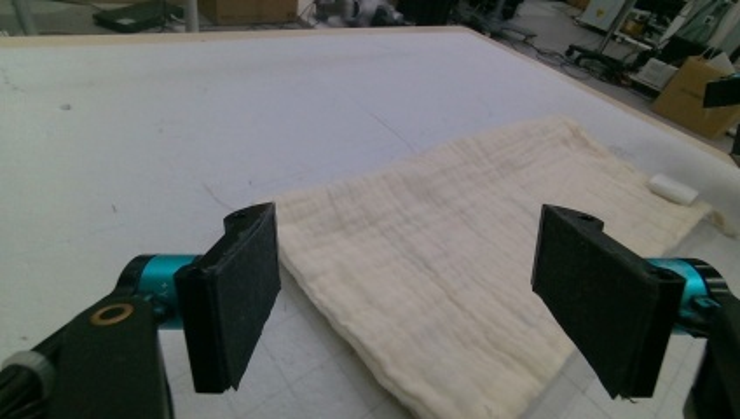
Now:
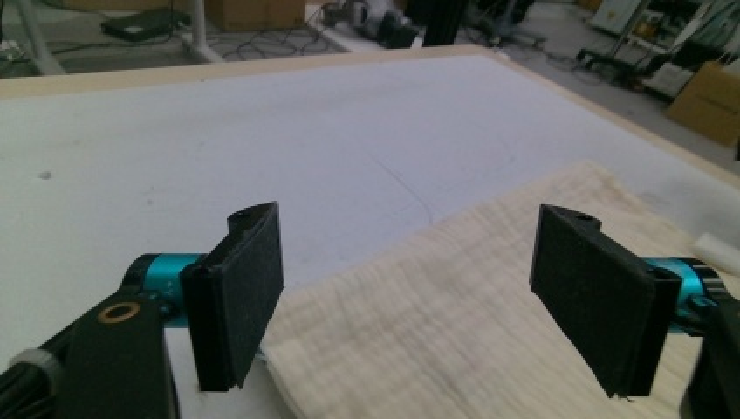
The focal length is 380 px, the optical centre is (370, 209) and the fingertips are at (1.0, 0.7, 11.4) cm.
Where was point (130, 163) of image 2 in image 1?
[141, 101]
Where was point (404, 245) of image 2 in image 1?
[387, 166]
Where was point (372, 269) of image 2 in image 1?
[360, 180]
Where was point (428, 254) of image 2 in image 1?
[409, 170]
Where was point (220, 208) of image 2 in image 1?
[223, 139]
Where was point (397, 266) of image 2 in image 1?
[381, 178]
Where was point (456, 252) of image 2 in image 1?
[434, 171]
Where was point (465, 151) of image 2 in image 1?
[447, 105]
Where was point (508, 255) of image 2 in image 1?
[481, 180]
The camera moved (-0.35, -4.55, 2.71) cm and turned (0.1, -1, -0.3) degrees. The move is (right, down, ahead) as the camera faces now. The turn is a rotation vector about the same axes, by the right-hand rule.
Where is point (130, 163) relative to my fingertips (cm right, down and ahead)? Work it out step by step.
Match in image 1: (141, 101)
Lens distortion: small
Without the rotation = (141, 101) rotated by (-0.1, 1, 0.3) degrees = (151, 102)
Parallax in y = 102 - 163 = -61 px
Pixels from centre = 102 - 209 = -107 px
Depth = (focal length * move down - pixels from centre * move ahead) / parallax = (380 * (-4.55) - (-107) * 2.71) / (-61) = (-1729 - (-289.97)) / (-61) = -1439.03 / (-61) = 23.6 cm
Right of the camera: about -15.1 cm
Down from the camera: about -2.9 cm
Offset = (right, down, depth) - fingertips = (-15.1, -2.9, 23.6) - (1.0, 0.7, 11.4) = (-16.1, -3.6, 12.2) cm
If I closed now, would that point be between the fingertips? no
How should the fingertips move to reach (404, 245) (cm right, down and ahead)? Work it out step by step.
Match in image 1: (387, 166)
Lens distortion: small
Without the rotation = (387, 166) rotated by (-0.1, 1, 0.3) degrees = (394, 167)
Parallax in y = 167 - 245 = -78 px
Pixels from centre = 167 - 209 = -42 px
Depth = (focal length * move down - pixels from centre * move ahead) / parallax = (380 * (-4.55) - (-42) * 2.71) / (-78) = (-1729 - (-113.82)) / (-78) = -1615.18 / (-78) = 20.7 cm
Right of the camera = (x - centre x) * depth / focal length = (404 - 370) * 20.7 / 380 = 1.9 cm
Down from the camera = (y - centre y) * depth / focal length = (245 - 209) * 20.7 / 380 = 2.0 cm
Offset = (right, down, depth) - fingertips = (1.9, 2.0, 20.7) - (1.0, 0.7, 11.4) = (0.9, 1.3, 9.3) cm
If I closed now, would that point be between the fingertips? no
